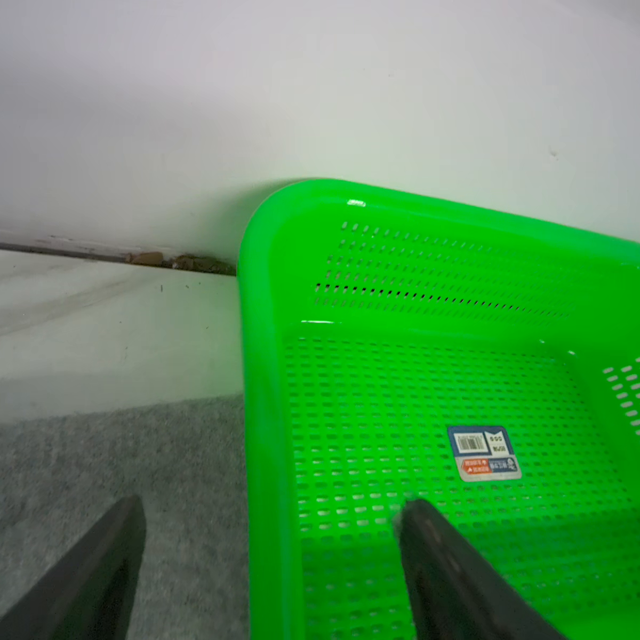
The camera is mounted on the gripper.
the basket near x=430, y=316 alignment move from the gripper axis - Right: 121mm, down: 44mm.
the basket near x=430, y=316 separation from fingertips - 233mm.
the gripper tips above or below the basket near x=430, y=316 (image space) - Below.
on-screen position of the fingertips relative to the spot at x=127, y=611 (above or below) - Above.
